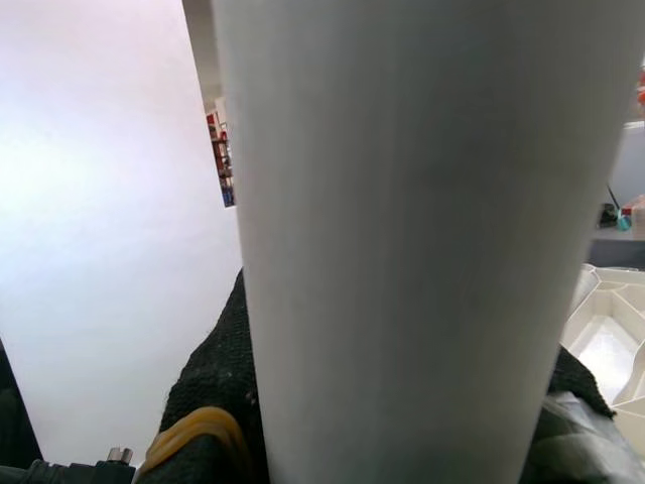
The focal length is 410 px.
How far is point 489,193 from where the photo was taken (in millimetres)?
51

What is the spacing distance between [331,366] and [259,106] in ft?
0.124

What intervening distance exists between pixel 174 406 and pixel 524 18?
7.1 centimetres

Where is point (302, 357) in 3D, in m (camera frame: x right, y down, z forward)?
(-0.003, 0.018, 0.062)

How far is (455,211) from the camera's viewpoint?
0.168ft

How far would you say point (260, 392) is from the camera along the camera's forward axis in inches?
2.58

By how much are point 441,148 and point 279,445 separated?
5.1 centimetres

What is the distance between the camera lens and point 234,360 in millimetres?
67

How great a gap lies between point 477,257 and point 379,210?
0.015m

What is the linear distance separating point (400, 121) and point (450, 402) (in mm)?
42

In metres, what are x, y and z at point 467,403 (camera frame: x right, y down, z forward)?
(0.022, 0.025, 0.061)

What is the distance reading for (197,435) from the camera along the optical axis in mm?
61

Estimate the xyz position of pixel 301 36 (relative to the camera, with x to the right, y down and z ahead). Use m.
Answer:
(-0.002, -0.024, 0.048)

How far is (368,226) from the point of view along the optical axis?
0.052 metres

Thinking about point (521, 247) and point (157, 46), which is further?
point (157, 46)

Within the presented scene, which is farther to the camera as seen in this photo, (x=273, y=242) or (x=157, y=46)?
(x=157, y=46)

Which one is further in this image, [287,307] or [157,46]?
[157,46]

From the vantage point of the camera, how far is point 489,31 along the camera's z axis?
4.7 centimetres

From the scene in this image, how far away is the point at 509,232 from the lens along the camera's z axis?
0.053m

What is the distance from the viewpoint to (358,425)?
2.46 inches

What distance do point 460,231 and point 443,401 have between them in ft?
0.088
